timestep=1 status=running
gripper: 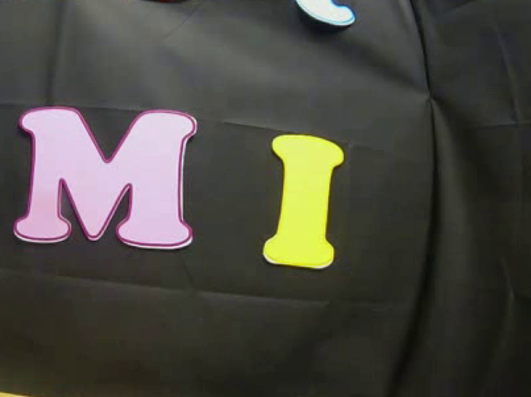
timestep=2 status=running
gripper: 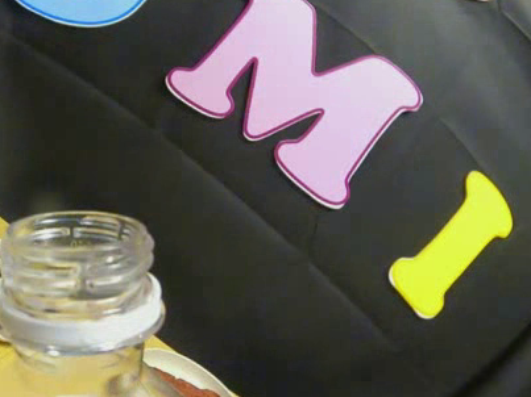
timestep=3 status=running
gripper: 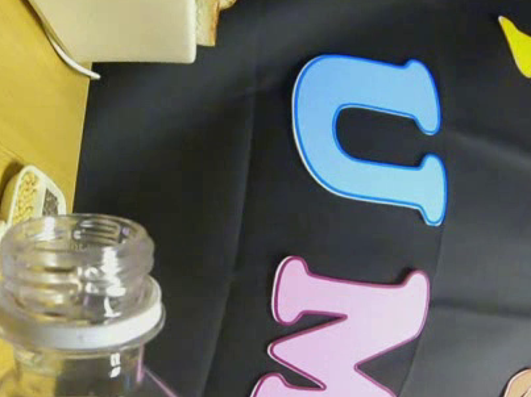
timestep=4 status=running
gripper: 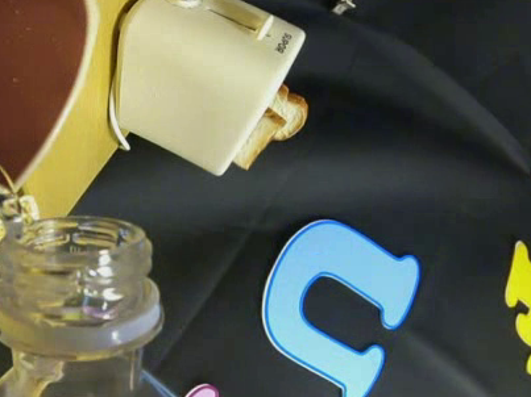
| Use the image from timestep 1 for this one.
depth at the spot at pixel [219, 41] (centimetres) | 91 |
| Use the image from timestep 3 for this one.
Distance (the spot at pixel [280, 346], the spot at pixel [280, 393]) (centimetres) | 10 |
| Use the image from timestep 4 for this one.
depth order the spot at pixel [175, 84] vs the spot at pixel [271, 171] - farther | spot at pixel [271, 171] |
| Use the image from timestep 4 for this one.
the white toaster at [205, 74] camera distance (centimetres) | 37 |
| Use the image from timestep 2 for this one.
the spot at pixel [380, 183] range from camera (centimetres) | 72 |
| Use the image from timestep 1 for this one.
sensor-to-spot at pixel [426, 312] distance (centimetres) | 95 |
